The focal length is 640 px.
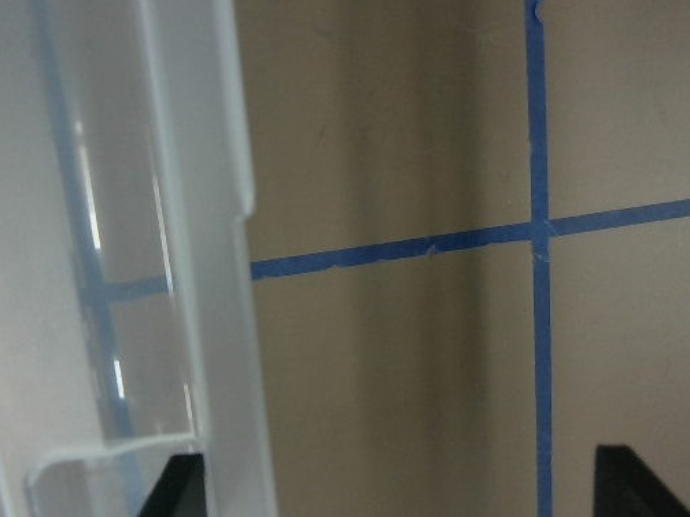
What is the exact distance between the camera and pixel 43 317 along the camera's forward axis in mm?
319

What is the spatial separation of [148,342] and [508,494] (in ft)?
0.767

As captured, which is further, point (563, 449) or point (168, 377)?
point (563, 449)

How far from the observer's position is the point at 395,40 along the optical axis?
30.7cm

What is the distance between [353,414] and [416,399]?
0.037 meters

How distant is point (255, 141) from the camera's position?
0.311m

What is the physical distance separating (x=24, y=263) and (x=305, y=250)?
0.448ft

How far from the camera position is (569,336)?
0.370m

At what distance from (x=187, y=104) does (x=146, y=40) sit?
3.4 centimetres

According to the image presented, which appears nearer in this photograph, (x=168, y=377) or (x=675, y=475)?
(x=168, y=377)

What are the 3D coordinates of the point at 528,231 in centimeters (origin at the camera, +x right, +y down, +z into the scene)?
(10.0, -1.5, 34.6)

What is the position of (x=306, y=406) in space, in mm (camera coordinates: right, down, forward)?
(-21, 82, 357)

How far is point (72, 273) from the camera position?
315 millimetres

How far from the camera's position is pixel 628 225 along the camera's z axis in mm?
355

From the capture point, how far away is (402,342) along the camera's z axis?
0.354 m

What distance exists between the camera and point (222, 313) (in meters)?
0.333

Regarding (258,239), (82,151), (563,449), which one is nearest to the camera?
(82,151)

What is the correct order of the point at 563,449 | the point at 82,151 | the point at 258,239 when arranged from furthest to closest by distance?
the point at 563,449 > the point at 258,239 > the point at 82,151

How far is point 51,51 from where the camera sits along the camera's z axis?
28.5 cm

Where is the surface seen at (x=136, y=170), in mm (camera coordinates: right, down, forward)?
(-100, -42, 306)

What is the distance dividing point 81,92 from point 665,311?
0.338m

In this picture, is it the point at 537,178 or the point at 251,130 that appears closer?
the point at 251,130

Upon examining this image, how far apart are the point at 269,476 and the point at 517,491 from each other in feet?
0.501
